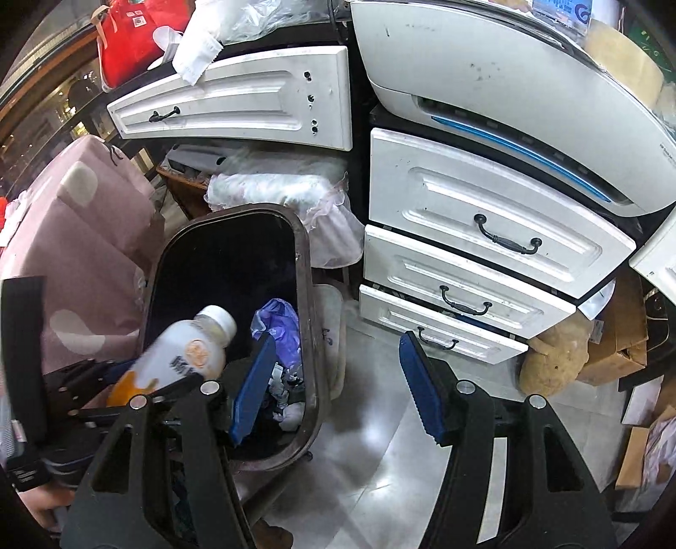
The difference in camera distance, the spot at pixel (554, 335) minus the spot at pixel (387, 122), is twenty centimetres.
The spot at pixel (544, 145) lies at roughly eighteen centimetres from the camera.
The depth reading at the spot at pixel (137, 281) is twenty-eight centimetres.
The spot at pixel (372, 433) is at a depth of sixty-two centimetres.
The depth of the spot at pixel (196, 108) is thirty-three centimetres.
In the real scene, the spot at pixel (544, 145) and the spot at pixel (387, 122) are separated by nineteen centimetres, point to point.
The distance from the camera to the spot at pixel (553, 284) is thirty-three centimetres.
